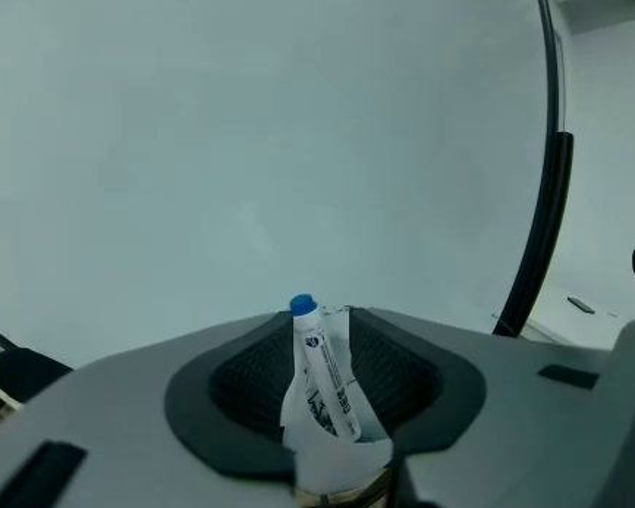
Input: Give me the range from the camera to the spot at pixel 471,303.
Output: 7 inches
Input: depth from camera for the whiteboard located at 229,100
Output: 4 inches
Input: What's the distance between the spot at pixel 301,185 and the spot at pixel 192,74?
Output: 3 inches
